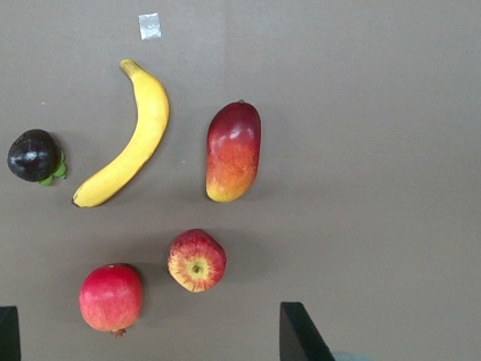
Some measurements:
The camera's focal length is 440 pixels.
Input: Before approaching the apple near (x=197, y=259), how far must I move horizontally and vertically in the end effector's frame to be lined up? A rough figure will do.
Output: 1 inch to the right / 4 inches down.
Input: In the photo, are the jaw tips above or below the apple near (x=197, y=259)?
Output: The jaw tips appear below the apple near (x=197, y=259) in the photo.
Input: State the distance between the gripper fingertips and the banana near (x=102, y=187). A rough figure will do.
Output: 15 inches.
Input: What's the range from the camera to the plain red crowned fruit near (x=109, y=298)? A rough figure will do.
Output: 20 inches.
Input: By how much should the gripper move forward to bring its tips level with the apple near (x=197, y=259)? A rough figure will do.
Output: 13 inches.
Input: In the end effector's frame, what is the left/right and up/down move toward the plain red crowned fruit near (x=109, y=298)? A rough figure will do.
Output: 3 inches to the left / 6 inches down.
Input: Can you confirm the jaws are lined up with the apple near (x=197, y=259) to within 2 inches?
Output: No.
